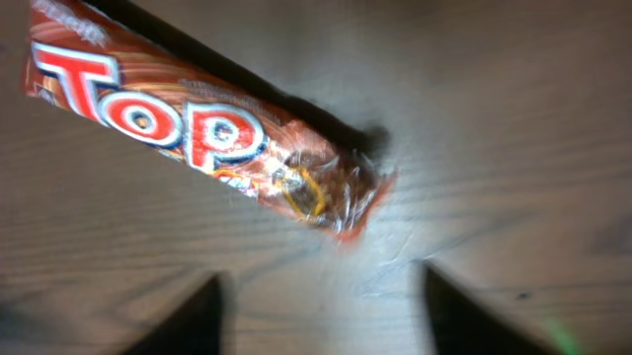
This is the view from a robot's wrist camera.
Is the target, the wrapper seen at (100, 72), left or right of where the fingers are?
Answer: Left for the wrapper.
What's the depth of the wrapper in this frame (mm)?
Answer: Maybe 118mm.
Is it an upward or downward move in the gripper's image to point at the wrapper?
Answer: Go up.
